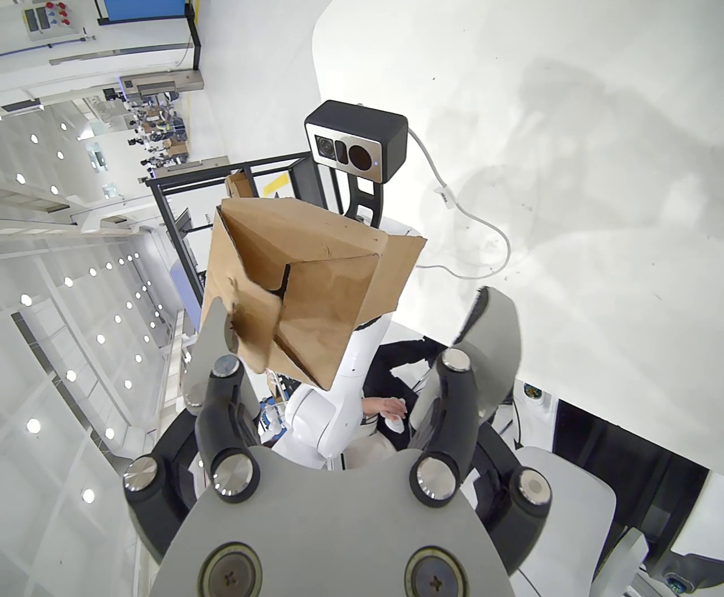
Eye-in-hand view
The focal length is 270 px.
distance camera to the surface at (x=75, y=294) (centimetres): 382.3
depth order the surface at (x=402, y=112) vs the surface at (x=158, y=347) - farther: surface at (x=158, y=347)
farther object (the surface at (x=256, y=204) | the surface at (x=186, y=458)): surface at (x=256, y=204)
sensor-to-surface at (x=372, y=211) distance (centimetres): 24.0
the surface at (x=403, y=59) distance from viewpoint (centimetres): 35.7
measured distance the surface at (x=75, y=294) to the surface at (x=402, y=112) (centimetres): 536.4
